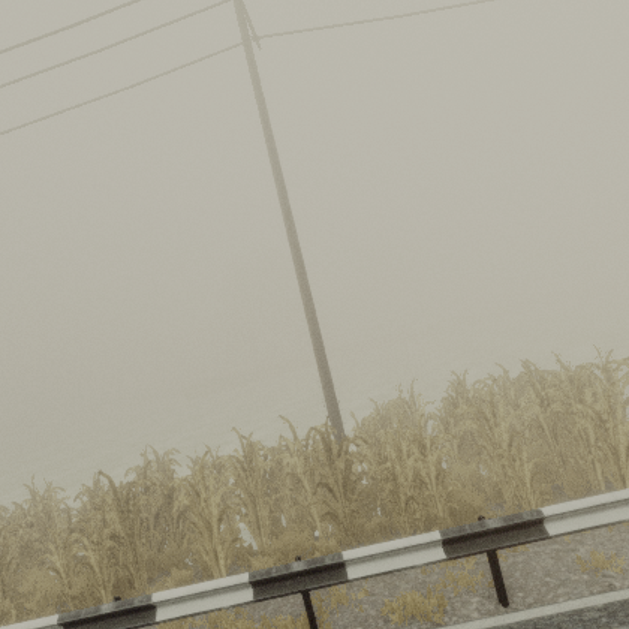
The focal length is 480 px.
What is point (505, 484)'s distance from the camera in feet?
24.5

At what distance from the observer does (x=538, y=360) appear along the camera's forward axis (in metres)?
24.9

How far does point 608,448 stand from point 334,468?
3.74 metres

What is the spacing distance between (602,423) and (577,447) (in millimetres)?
1469

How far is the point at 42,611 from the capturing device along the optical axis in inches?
276

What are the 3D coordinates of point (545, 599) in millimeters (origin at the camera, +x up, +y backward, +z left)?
(-2934, -4960, -2342)

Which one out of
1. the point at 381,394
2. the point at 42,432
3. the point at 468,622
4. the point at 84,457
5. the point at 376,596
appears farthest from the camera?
the point at 42,432

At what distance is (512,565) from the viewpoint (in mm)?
5788

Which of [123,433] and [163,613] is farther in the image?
[123,433]

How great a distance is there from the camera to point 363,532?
725 centimetres

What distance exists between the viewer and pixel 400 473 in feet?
22.4

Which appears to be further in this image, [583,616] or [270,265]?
[270,265]

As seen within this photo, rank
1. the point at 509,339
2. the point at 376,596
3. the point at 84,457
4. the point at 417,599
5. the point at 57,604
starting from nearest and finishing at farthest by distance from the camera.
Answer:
1. the point at 417,599
2. the point at 376,596
3. the point at 57,604
4. the point at 84,457
5. the point at 509,339

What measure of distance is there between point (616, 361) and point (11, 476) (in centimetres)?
3334

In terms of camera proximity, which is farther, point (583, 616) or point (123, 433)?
point (123, 433)

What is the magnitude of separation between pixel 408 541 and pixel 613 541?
2.87m

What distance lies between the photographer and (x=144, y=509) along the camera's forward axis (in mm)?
8885

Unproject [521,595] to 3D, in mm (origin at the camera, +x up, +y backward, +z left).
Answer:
(-3003, -5142, -2182)

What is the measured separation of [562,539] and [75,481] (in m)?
21.9
